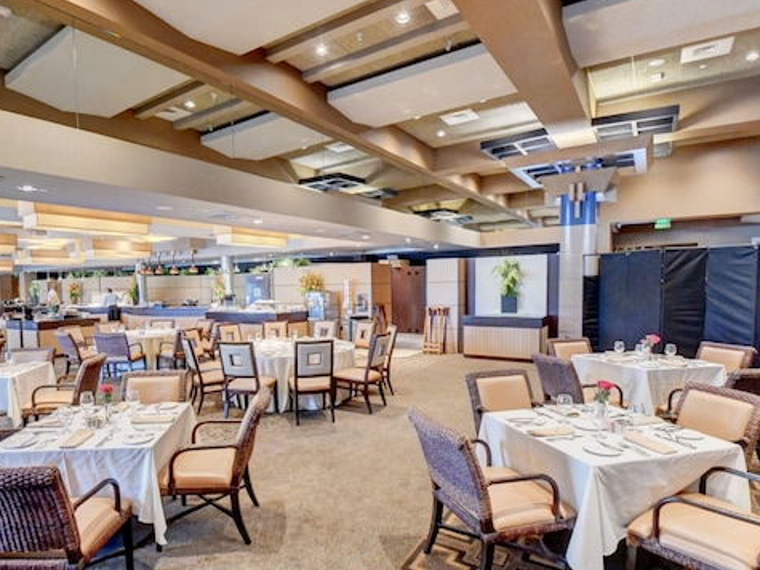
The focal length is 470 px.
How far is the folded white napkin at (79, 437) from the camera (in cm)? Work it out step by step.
Endpoints: (61, 447), (92, 430)
True span ≈ 20.9 cm
Span in pixels = √((92 − 61)² + (447 − 430)²) = 35 px
Depth = focal length × true span ÷ span in pixels = 470 × 20.9 ÷ 35 = 280.7 cm
